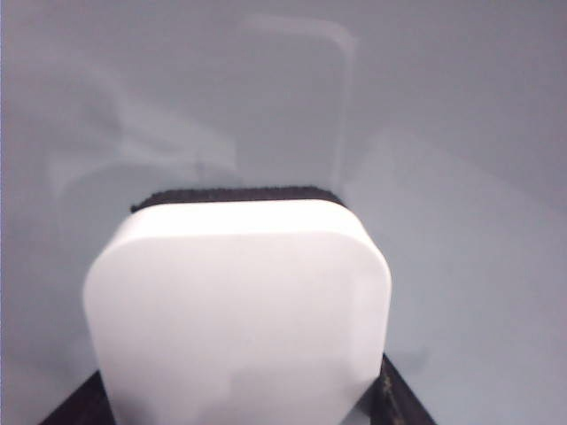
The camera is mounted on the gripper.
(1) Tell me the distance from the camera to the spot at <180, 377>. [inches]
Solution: roughly 3.3 inches
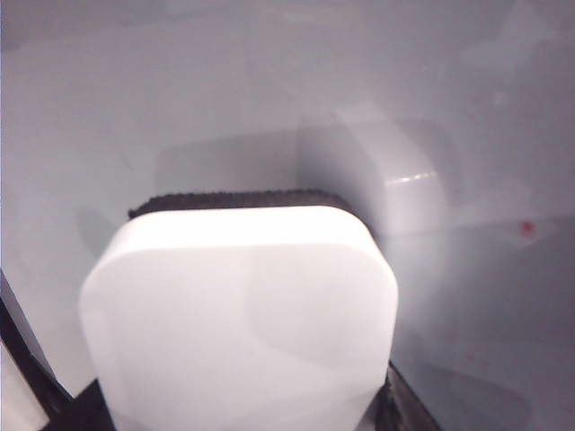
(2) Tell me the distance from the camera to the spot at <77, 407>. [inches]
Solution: roughly 3.1 inches
